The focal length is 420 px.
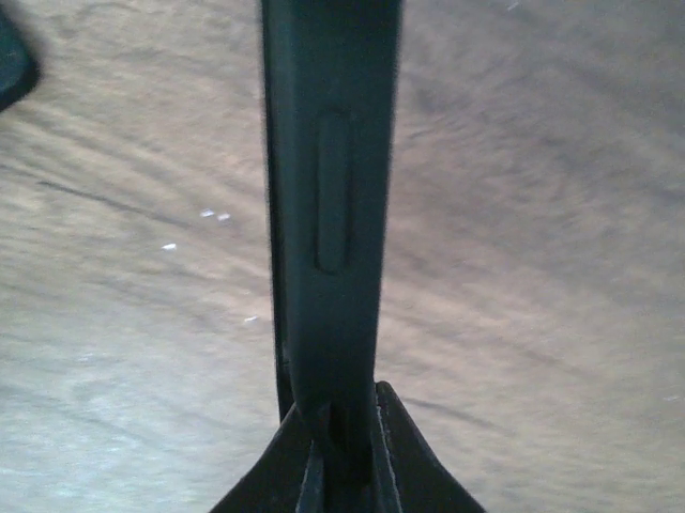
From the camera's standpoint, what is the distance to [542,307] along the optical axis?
0.713 ft

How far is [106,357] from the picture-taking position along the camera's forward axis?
202mm

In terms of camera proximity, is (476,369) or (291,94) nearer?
(291,94)

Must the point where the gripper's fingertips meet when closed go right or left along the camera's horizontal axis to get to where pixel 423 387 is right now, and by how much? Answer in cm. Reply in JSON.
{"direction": "right", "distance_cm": 4.0}

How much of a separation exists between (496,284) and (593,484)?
4.60 inches

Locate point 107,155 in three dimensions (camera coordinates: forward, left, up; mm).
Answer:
(205, 116, 50)

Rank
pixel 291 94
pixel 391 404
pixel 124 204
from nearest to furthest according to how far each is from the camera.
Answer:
pixel 291 94
pixel 391 404
pixel 124 204

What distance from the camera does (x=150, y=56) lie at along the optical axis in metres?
0.209

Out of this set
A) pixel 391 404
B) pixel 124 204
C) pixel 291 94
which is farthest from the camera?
pixel 124 204

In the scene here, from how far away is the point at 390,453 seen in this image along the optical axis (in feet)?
0.202

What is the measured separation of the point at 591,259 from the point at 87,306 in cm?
25.9

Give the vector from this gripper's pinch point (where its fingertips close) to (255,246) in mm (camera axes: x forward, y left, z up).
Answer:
(114, 44, 39)

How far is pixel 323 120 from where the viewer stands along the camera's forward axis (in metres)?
0.044

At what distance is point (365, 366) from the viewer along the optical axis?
5.8cm

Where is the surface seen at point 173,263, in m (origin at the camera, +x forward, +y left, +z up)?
(0.206, 0.082, -0.003)

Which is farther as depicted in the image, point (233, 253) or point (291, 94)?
point (233, 253)

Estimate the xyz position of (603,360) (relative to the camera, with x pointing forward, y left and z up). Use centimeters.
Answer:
(21.9, -13.9, -5.5)

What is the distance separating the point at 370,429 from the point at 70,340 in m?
0.188

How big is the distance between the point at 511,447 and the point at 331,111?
22.3 centimetres

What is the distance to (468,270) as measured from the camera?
0.215m

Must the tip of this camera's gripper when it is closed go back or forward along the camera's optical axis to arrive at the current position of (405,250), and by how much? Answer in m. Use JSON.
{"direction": "forward", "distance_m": 0.119}

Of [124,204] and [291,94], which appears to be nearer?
[291,94]

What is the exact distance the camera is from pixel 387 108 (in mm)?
44

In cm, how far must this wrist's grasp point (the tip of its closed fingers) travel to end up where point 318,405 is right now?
3.8

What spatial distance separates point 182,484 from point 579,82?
292 mm

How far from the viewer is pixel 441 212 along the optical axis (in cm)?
21.6

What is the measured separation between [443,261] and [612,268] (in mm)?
93
